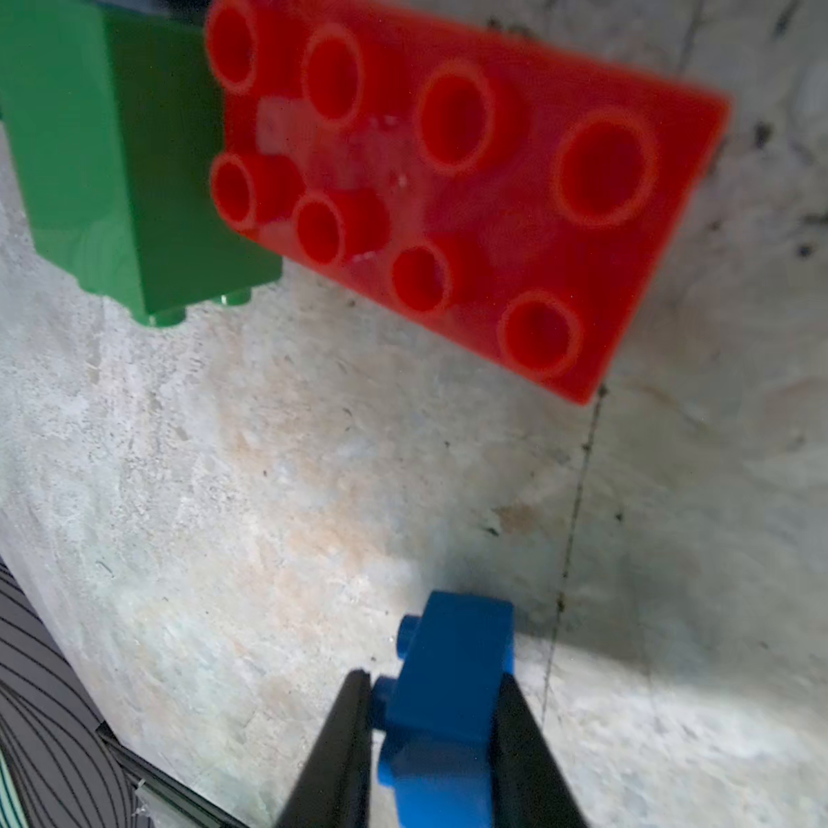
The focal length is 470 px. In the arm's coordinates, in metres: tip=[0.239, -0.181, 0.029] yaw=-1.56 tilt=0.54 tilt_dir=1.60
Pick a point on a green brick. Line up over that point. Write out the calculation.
Green brick: pixel (116, 156)
Going straight down, the gripper lands at: (425, 685)
Gap right in the picture ≈ -0.042 m
Gap up in the picture ≈ 0.090 m
Picture right, in the arm's axes = (cos(yaw), sin(yaw)) = (cos(-1.56), sin(-1.56)) = (0.011, -1.000)
Picture up, in the arm's axes = (-sin(yaw), cos(yaw)) = (1.000, 0.011)
Move = gap right × picture right + gap up × picture up = -0.042 × (0.011, -1.000) + 0.090 × (1.000, 0.011) = (0.090, 0.043) m
New position = tip + move = (0.239, -0.181) + (0.090, 0.043) = (0.329, -0.138) m
Distance to move = √(0.090² + 0.043²) = 0.100 m
Already lined up (within 0.02 m)? 0.100 ≥ 0.02, so no
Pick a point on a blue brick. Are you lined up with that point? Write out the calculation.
Blue brick: pixel (451, 667)
Going straight down, the gripper lands at: (425, 685)
Gap right in the picture ≈ 0.006 m
Gap up in the picture ≈ 0.010 m
Picture right, in the arm's axes = (cos(yaw), sin(yaw)) = (cos(-1.56), sin(-1.56)) = (0.011, -1.000)
Picture up, in the arm's axes = (-sin(yaw), cos(yaw)) = (1.000, 0.011)
Move = gap right × picture right + gap up × picture up = 0.006 × (0.011, -1.000) + 0.010 × (1.000, 0.011) = (0.010, -0.006) m
New position = tip + move = (0.239, -0.181) + (0.010, -0.006) = (0.249, -0.187) m
Distance to move = √(0.010² + (-0.006)²) = 0.012 m
Lined up (within 0.02 m)? 0.012 < 0.02, so yes
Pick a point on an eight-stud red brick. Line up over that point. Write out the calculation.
Eight-stud red brick: pixel (458, 193)
Going straight down, the gripper lands at: (425, 685)
Gap right in the picture ≈ 0.005 m
Gap up in the picture ≈ 0.086 m
Picture right, in the arm's axes = (cos(yaw), sin(yaw)) = (cos(-1.56), sin(-1.56)) = (0.011, -1.000)
Picture up, in the arm's axes = (-sin(yaw), cos(yaw)) = (1.000, 0.011)
Move = gap right × picture right + gap up × picture up = 0.005 × (0.011, -1.000) + 0.086 × (1.000, 0.011) = (0.086, -0.004) m
New position = tip + move = (0.239, -0.181) + (0.086, -0.004) = (0.325, -0.185) m
Distance to move = √(0.086² + (-0.004)²) = 0.086 m
Already lined up (within 0.02 m)? 0.086 ≥ 0.02, so no
